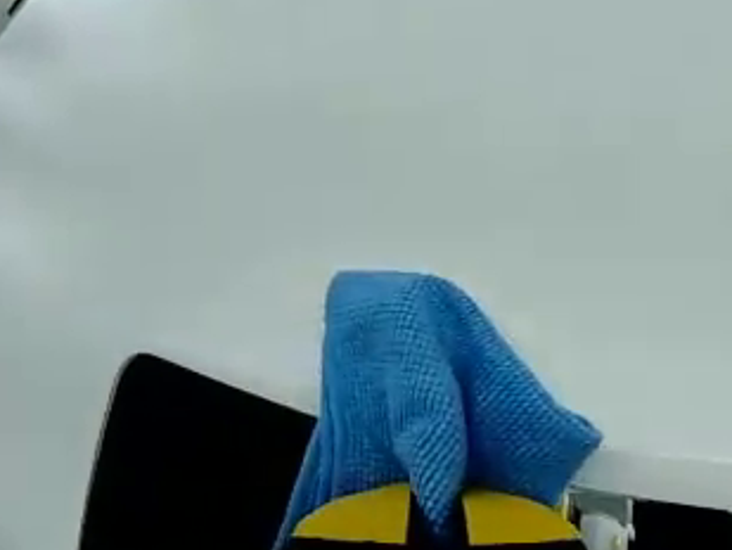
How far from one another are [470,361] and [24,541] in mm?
240

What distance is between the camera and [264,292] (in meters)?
0.175

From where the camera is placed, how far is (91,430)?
0.184 meters

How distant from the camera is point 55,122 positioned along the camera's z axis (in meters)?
0.293

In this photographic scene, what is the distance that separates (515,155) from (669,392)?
0.092 metres

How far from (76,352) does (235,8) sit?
0.205 m

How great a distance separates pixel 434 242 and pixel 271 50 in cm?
13.9

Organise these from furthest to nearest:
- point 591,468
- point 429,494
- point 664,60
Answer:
point 664,60 > point 591,468 > point 429,494

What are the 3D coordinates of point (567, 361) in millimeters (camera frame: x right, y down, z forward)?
(57, 25, 132)

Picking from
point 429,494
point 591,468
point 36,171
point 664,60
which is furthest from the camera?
point 36,171

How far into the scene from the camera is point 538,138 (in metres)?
0.159

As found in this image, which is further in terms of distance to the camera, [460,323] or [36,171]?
[36,171]

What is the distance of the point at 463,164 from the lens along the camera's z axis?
16.6 centimetres

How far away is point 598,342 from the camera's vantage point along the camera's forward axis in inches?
5.13

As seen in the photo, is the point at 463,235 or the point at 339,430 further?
the point at 463,235

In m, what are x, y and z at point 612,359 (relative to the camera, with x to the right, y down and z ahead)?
(0.069, 0.024, 0.127)

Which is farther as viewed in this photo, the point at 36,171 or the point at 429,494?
the point at 36,171

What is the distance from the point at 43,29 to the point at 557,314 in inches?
21.81

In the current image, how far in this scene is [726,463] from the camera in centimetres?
10.4

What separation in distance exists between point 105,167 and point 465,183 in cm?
19.7

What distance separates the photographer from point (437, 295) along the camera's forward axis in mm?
121

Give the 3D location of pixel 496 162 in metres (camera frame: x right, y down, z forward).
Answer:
(0.044, -0.038, 0.162)

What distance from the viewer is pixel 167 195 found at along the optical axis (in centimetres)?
21.3
